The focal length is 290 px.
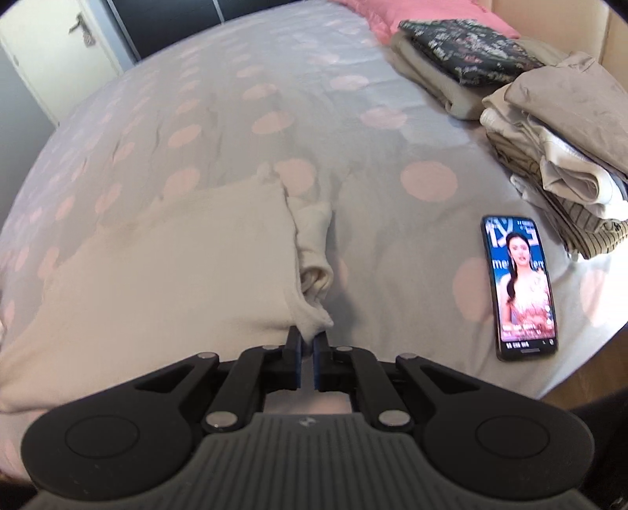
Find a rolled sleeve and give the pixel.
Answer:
[314,251]

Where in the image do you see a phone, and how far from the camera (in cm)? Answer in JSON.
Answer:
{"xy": [518, 283], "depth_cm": 24.1}

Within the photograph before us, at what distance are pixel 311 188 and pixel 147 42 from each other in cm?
245.0

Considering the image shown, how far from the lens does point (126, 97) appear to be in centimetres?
77.2

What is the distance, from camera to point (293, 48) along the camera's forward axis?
2.125 feet

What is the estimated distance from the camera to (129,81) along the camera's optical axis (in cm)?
91.3

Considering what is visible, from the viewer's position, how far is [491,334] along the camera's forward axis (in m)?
0.23

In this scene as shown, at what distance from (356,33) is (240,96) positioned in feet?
1.47

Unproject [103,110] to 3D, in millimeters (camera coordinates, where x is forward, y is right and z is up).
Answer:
(792, -779, 584)

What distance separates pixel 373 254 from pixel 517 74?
15.59 inches

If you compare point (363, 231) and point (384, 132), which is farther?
point (384, 132)

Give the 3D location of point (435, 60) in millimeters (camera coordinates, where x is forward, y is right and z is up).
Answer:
(381, 214, 352)

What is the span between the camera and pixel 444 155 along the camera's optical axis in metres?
0.35

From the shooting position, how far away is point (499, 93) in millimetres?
289

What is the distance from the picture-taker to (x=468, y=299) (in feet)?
0.83

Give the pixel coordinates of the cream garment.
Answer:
[177, 267]

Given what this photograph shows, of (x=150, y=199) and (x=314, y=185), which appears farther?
(x=150, y=199)

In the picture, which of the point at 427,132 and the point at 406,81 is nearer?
the point at 427,132

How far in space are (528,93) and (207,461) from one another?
15.29 inches

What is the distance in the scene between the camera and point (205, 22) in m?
1.61
